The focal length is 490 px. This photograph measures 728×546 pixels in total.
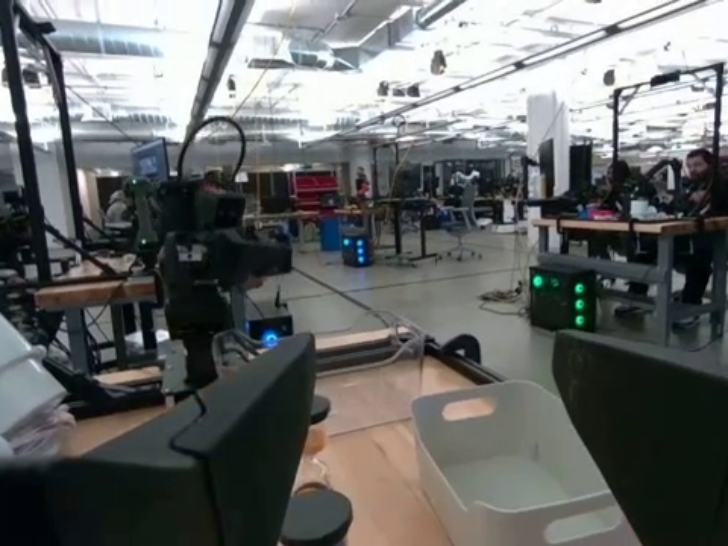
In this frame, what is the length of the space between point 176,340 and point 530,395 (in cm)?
49.3

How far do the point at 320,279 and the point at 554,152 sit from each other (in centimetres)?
253.2

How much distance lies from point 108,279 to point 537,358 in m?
2.327

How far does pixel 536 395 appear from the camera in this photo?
490 millimetres

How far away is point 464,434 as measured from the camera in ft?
1.645

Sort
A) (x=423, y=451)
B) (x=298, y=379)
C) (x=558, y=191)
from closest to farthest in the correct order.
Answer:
(x=298, y=379) → (x=423, y=451) → (x=558, y=191)

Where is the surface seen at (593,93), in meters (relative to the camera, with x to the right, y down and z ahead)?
(2.432, -1.903, 5.060)

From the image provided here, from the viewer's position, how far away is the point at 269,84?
5.423 metres

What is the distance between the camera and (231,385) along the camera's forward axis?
8.0 cm

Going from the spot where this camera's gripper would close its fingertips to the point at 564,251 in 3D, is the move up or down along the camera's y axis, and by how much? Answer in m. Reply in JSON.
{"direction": "up", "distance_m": 0.181}

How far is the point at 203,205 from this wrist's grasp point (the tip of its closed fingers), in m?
0.584

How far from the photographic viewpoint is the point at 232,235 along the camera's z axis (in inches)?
23.53

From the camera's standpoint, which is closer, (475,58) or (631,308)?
(631,308)

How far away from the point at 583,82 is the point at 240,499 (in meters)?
5.883

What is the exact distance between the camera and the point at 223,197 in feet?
2.053

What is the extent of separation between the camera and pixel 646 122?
169.73 inches

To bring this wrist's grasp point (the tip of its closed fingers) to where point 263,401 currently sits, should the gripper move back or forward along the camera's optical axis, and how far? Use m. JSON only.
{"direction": "back", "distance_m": 0.031}

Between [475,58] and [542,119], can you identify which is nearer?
[542,119]

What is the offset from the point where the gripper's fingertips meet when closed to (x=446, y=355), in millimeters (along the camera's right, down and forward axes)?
(117, 115, 686)

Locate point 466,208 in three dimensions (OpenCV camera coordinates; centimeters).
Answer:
(112.2, -70.4, 534.2)

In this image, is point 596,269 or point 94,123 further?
point 94,123

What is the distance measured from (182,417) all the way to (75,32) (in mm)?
5337

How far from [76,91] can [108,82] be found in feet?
1.061

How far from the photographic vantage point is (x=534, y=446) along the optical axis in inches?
19.66

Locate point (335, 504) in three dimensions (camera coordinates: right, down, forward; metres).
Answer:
(-0.017, 0.140, 0.301)

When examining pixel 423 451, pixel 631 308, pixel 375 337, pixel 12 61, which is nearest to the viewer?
pixel 423 451

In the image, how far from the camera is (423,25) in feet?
14.504
